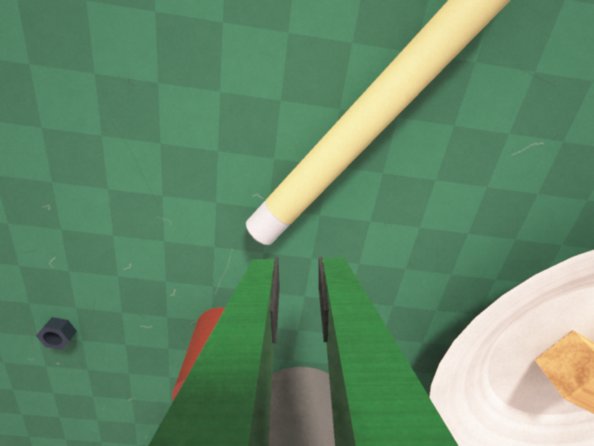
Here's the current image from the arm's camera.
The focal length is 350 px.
**Pixel (200, 139) is less than 20 cm from camera, true? Reply YES or NO.**
YES

**The nut located at (58, 328) is less than 34 cm from camera, true? Reply YES or NO.**
YES

**The cube located at (571, 369) is less than 8 cm from camera, true? Reply YES or NO.**
NO

